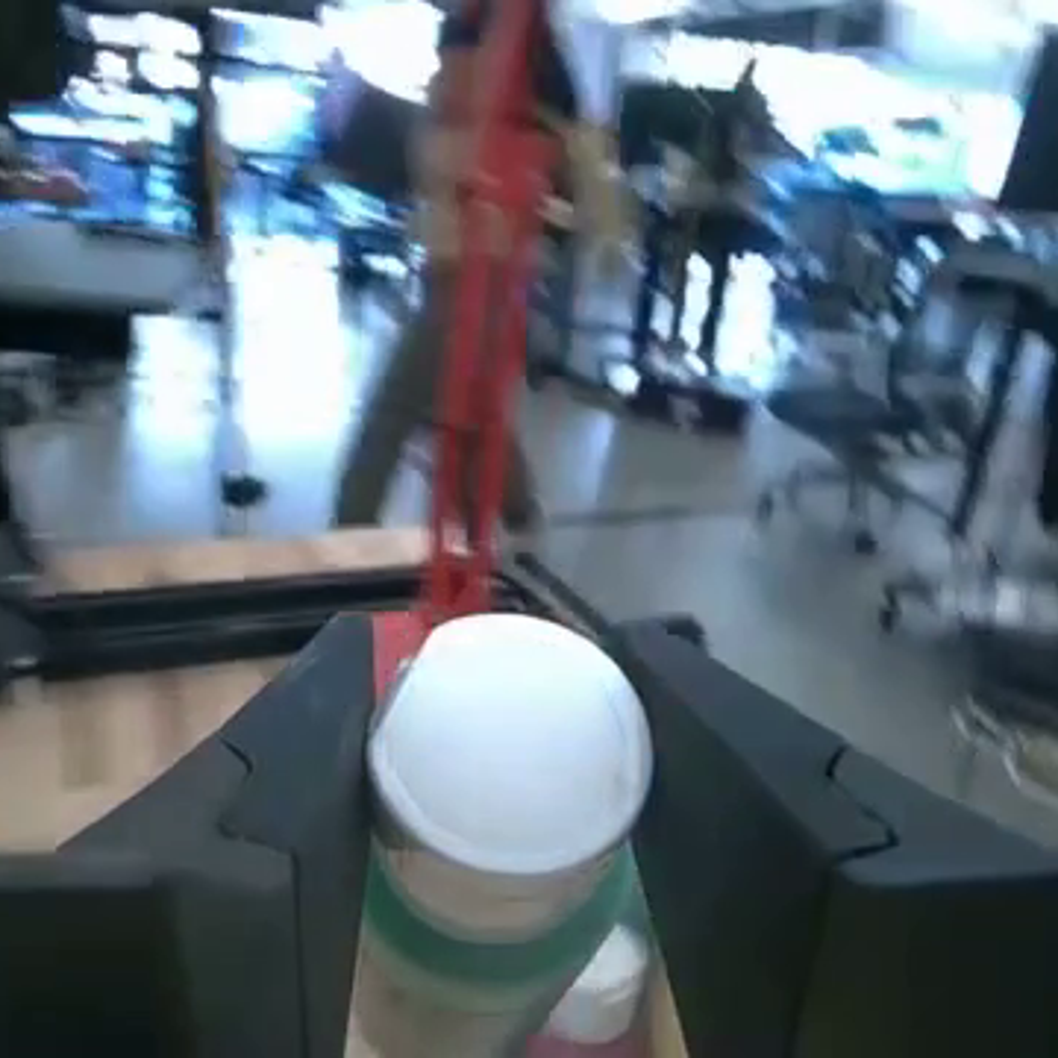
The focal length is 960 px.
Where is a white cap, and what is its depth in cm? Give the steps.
Pixel: (506, 750)
Edges: (395, 688), (640, 810)
Size in the image = √((640 - 395)² + (810 - 688)²) = 274 px
Physical size ≈ 2.5 cm
Distance = focal length × physical size / size in the image = 960 × 2.5 / 274 = 8.8 cm
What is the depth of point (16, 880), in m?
0.035
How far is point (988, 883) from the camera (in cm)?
4.6
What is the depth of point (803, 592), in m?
2.844
